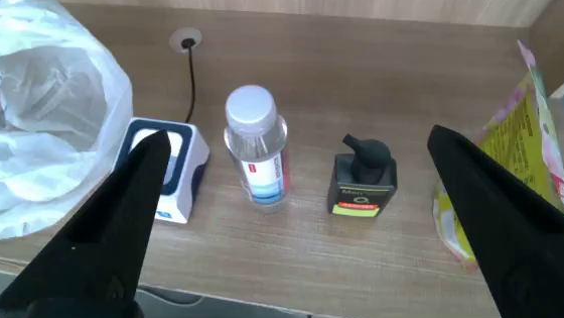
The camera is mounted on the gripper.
The pouch @ 516,146 lies at roughly 32.3 cm from the camera.
Looking through the camera, the surface at 216,132 is about 49.8 cm away.
In camera coordinates, the surface at 119,50 has a depth of 57.7 cm.
The surface at 412,266 has a depth from the camera of 41.4 cm.
Between the surface at 119,50 and the pouch @ 516,146, the distance is 60.7 cm.
From the viewpoint of this photo, the surface at 362,61 is 56.3 cm away.
The distance from the camera to the surface at 176,288 comes out to 39.6 cm.
Measured in 3D, the distance from the surface at 401,208 to the surface at 298,218 is 13.9 cm.
